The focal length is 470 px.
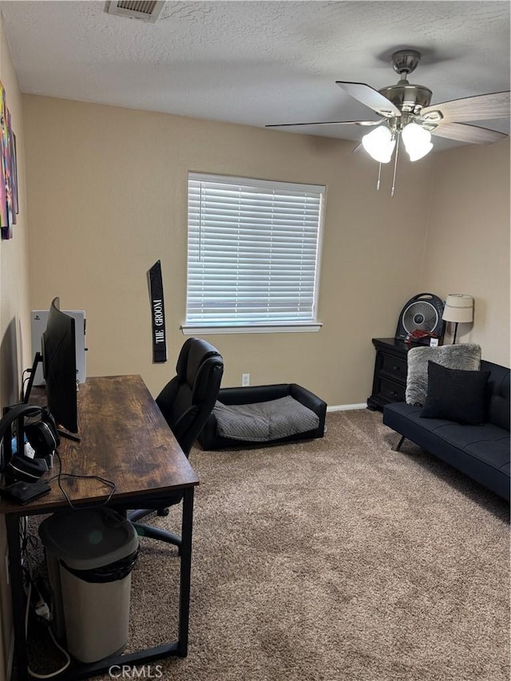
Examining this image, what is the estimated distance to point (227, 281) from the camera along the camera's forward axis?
4086 millimetres

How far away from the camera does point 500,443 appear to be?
122 inches

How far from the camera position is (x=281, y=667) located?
5.90ft

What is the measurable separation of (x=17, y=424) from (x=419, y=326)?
368 centimetres

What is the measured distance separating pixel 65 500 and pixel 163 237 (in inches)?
104

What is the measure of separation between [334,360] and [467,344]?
1.23 metres

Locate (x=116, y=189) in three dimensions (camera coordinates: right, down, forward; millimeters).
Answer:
(-1066, -1154, 3592)

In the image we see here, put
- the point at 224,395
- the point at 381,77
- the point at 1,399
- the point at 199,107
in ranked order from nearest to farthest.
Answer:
the point at 1,399 → the point at 381,77 → the point at 199,107 → the point at 224,395

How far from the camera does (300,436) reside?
3844 millimetres

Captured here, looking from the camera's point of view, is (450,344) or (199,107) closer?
(199,107)

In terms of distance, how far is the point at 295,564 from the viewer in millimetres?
2373

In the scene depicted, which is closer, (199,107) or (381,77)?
(381,77)

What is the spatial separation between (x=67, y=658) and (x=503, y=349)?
3.57 meters

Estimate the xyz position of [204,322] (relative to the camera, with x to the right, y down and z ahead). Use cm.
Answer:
(-44, -16, 408)

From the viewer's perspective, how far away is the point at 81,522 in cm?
180

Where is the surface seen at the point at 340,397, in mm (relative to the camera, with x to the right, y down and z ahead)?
(844, 562, 4660)

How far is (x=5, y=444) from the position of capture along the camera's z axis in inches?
63.2

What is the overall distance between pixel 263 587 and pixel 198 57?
267 cm

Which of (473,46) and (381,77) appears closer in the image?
(473,46)

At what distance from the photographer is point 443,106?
2154mm

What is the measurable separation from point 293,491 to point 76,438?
5.24 feet

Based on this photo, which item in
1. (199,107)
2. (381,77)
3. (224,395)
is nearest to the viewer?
(381,77)

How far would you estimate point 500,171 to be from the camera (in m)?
3.80
